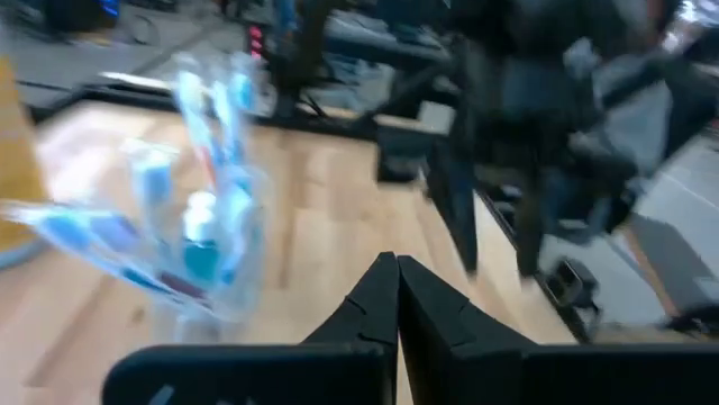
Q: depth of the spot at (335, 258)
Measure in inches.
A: ~17.9 inches
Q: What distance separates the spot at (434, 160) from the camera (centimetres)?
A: ~27.6 centimetres
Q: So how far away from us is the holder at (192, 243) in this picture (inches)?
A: ~12.0 inches
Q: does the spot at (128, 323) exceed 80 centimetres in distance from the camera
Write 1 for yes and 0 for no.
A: 0
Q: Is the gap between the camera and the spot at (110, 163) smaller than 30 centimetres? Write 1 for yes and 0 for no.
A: 0
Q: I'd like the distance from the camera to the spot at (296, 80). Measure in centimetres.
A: ~70.2 centimetres
